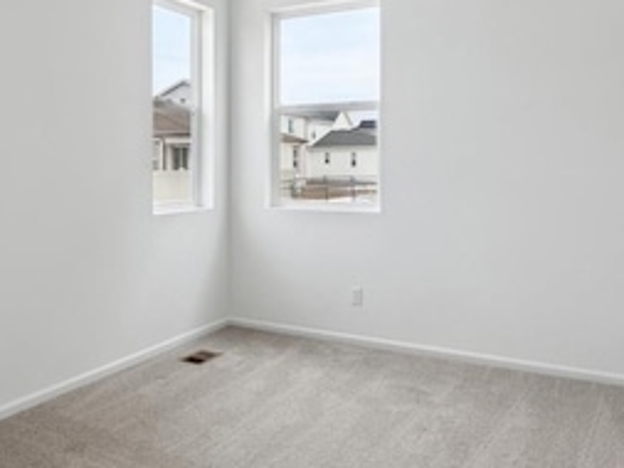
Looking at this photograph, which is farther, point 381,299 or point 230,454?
point 381,299

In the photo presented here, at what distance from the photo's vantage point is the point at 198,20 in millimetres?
4818

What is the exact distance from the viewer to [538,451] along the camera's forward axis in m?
3.28

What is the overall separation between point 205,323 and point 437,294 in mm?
1585

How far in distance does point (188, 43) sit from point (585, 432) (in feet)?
10.9

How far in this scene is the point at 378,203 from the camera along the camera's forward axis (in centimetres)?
473

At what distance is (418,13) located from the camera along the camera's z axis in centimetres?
444

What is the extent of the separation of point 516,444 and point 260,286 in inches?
88.3

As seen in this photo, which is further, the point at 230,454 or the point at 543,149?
the point at 543,149

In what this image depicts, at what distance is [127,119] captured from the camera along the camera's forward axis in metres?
4.04

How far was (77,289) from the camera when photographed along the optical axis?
372 cm

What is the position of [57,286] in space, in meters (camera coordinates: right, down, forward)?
(-1.35, 0.28, 3.58)

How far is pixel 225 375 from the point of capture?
410 centimetres

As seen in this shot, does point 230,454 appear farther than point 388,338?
No

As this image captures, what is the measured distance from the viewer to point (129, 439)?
3148mm

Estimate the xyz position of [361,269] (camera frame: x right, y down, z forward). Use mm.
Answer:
(296, 214, 4778)

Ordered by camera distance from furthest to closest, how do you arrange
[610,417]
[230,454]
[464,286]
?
[464,286] → [610,417] → [230,454]

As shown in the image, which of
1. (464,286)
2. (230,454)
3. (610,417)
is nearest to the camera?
(230,454)

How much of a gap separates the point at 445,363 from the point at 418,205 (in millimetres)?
969

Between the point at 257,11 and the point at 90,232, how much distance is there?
214cm

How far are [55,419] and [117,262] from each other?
102cm

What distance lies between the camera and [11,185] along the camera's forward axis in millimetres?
3229

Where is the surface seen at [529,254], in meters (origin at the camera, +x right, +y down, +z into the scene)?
(1.23, 0.09, 4.34)
